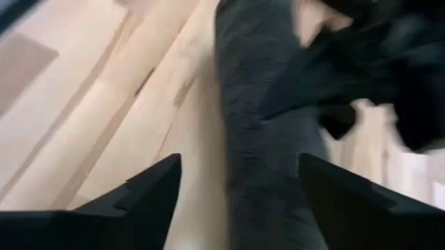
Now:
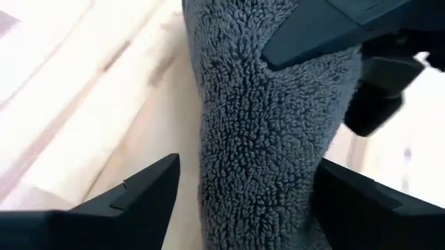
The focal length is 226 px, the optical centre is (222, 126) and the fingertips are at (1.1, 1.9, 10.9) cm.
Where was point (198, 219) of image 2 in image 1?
[226, 217]
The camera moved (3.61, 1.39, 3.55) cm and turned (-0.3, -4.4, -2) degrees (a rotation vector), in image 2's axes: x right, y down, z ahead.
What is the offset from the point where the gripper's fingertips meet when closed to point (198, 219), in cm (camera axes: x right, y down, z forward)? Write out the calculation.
Match in image 1: (226, 217)
Lens distortion: small
With the camera's turn undone = (226, 217) rotated by (0.3, 4.4, 2) degrees = (240, 216)
Parallax in x = 240 - 198 = 42 px
Pixels from centre = 240 - 222 = 18 px
Depth = (focal length * move right - pixels from centre * move ahead) / parallax = (226 * 3.61 - 18 * 3.55) / 42 = (815.86 - 63.9) / 42 = 751.96 / 42 = 17.9 cm
Right of the camera = (x - centre x) * depth / focal length = (198 - 222) * 17.9 / 226 = -1.9 cm
Down from the camera = (y - centre y) * depth / focal length = (219 - 126) * 17.9 / 226 = 7.4 cm
From the fingertips = (right, down, depth) - fingertips = (-1.9, 7.4, 17.9) - (1.1, 1.9, 10.9) = (-3.0, 5.5, 7.0) cm
Would the fingertips close on that exact spot? no
